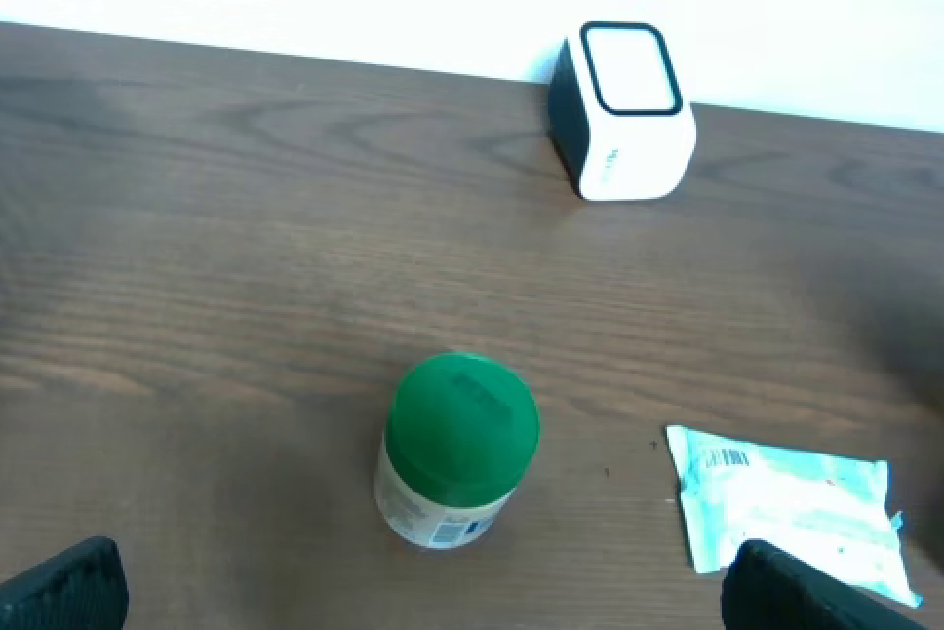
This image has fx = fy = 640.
**Question:** does the round green lid seen at 455,453 fall within 36 cm of gripper tips
**Answer:** yes

**Question:** Is the pale blue-and-white flat sachet packet seen at 790,511 within a radius of 48 cm around the gripper fingertips?
**Answer:** yes

**Question:** my fingertips and the white box-shaped barcode scanner seen at 627,135: how far apart? Use a full sentence.
**Answer:** Right now, the white box-shaped barcode scanner seen at 627,135 is 43.5 cm from the gripper tips.

